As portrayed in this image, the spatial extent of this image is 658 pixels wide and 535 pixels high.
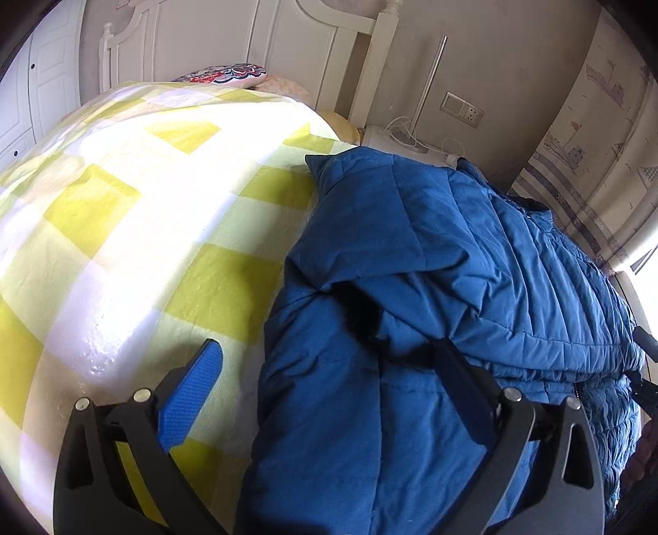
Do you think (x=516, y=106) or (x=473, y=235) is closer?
(x=473, y=235)

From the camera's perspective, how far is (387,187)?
14.4 centimetres

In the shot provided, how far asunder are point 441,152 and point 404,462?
1.00m

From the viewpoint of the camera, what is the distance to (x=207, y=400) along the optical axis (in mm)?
96

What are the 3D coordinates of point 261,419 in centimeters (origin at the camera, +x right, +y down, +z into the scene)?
(-2.8, 6.2, 9.0)

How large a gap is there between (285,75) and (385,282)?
39.08 inches

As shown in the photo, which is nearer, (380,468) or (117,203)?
(380,468)

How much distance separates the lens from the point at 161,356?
0.333 feet

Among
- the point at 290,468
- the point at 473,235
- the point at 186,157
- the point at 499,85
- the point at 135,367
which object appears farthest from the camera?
the point at 499,85

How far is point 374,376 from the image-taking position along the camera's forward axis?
99 millimetres

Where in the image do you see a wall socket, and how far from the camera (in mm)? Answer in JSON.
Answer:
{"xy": [463, 109], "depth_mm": 737}

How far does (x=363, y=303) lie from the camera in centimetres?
11.5

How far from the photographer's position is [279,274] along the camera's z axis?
5.92 inches

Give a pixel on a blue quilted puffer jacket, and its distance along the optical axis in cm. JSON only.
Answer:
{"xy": [432, 313], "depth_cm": 10.4}

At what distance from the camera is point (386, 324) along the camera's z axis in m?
0.10

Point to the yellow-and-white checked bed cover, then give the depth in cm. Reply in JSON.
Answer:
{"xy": [136, 231], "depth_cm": 11.6}

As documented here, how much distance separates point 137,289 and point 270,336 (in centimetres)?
8.1

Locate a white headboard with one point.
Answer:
[296, 45]

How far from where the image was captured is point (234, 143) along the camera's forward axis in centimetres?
19.9

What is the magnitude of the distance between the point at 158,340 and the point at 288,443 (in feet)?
0.27

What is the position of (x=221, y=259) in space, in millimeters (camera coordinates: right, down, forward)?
(-66, -7, 147)
